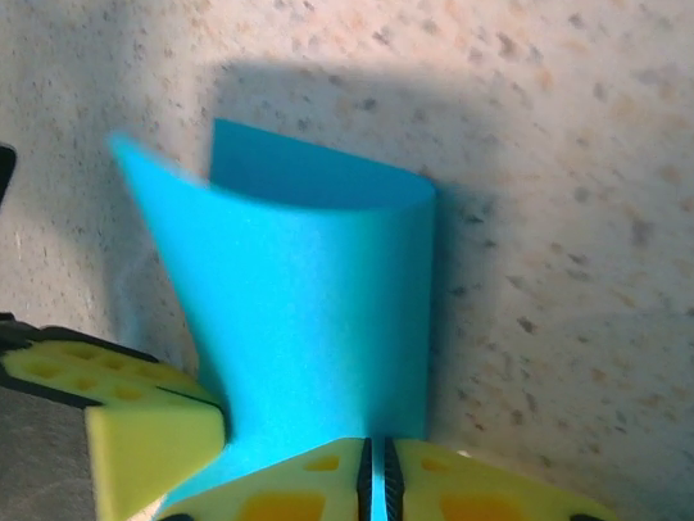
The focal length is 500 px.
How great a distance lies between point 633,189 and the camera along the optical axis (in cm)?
6.8

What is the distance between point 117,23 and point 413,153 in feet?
0.47

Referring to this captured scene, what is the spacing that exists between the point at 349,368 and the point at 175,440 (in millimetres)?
74

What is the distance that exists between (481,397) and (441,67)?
0.06 m

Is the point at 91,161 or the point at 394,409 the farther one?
the point at 91,161

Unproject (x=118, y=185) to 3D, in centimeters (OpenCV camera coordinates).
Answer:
(-8.7, -2.9, 19.7)

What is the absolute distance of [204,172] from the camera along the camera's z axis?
150 millimetres

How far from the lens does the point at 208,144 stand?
147 mm

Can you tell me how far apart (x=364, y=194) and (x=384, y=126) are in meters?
0.01

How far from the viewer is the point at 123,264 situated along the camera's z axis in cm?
20.4

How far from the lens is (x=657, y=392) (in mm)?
68

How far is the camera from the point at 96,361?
0.532 ft

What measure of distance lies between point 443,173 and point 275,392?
0.218 ft

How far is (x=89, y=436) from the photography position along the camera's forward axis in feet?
0.42

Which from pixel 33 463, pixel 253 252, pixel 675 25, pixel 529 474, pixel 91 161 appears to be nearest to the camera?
pixel 675 25

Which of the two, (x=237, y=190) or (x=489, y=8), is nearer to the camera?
(x=489, y=8)

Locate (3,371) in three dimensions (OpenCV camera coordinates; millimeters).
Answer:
(-91, 30, 136)

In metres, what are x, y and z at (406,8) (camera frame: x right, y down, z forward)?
(0.011, -0.046, 0.092)

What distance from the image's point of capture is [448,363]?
0.09 meters

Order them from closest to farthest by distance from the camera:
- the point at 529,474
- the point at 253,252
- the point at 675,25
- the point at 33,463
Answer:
the point at 675,25 < the point at 529,474 < the point at 253,252 < the point at 33,463

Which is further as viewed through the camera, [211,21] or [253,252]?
[211,21]

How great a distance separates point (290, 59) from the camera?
117mm

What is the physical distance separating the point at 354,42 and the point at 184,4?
73mm
